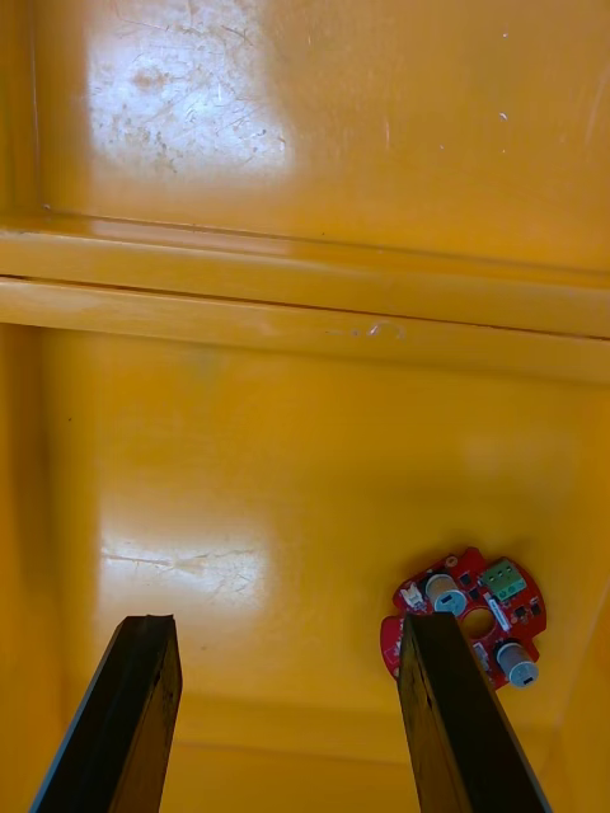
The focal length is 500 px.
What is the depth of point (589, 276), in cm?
21.2
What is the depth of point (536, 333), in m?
0.163
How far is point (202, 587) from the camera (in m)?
0.276
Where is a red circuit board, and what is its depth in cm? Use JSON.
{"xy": [526, 614], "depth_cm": 26.2}
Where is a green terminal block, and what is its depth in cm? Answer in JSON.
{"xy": [502, 579], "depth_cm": 24.9}
